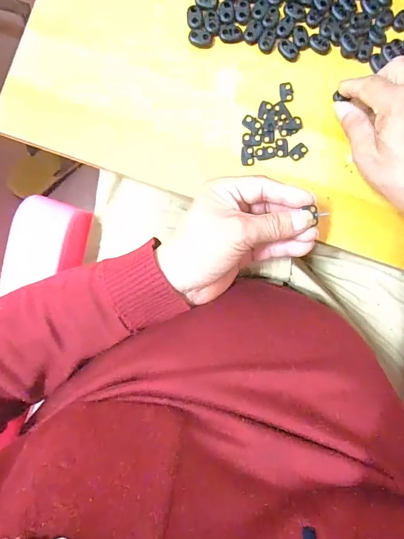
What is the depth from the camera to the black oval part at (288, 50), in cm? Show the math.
Edges: (280, 40), (296, 60)
Actual span across the view ≈ 2.5 cm
Span in the image = √((296 - 280)² + (60 - 40)²) = 26 px
Focal length ≈ 350 px
Depth = focal length × actual span / span in the image = 350 × 2.5 / 26 = 33.7 cm
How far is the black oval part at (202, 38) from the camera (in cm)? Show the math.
Edges: (188, 38), (214, 38)
Actual span across the view ≈ 2.4 cm
Span in the image = 214 - 188 = 26 px
Depth = focal length × actual span / span in the image = 350 × 2.4 / 26 = 32.3 cm
